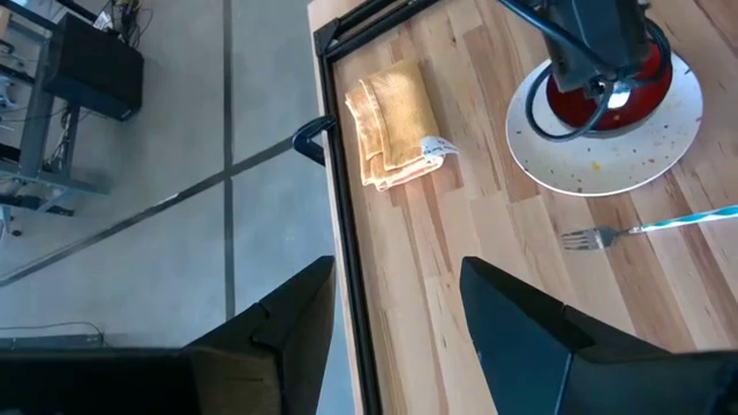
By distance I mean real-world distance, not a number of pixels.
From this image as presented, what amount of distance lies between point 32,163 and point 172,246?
1.356m

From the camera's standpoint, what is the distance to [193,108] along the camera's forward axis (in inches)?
105.23

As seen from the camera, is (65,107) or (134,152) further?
(65,107)

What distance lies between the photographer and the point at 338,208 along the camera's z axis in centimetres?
61.7

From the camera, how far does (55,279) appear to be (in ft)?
10.183

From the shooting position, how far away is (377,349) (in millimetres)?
535

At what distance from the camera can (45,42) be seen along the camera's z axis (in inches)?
115.43

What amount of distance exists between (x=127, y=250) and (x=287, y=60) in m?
1.774

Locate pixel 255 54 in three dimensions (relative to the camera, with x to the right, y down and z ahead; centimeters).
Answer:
(-76.2, -102.2, 243.4)

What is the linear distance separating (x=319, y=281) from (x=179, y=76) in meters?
3.350

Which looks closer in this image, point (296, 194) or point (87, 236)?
point (296, 194)

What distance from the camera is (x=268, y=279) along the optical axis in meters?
1.869

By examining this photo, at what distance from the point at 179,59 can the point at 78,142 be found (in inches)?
58.86

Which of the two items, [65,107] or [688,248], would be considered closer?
[688,248]

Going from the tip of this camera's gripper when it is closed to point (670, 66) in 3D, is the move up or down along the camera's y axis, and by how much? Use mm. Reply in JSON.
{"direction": "up", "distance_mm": 164}

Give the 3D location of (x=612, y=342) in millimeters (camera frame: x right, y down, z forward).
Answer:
(40, 22, 61)

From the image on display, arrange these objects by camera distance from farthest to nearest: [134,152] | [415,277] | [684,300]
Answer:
[134,152] > [415,277] > [684,300]

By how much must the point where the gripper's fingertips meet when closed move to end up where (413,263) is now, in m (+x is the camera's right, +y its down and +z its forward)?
(0.050, 0.057, 0.429)

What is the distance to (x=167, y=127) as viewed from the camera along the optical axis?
2793mm

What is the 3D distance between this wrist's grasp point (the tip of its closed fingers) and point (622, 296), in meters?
0.399

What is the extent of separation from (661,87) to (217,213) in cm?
221.4

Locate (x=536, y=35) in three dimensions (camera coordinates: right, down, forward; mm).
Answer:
(232, -247, 521)

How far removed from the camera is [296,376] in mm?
66

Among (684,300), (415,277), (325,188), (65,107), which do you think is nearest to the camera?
(684,300)

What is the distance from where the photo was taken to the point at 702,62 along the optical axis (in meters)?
0.412

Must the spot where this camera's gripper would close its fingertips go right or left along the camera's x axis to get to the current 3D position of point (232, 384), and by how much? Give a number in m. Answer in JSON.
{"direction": "left", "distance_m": 0.026}

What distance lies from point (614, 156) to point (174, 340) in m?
2.365
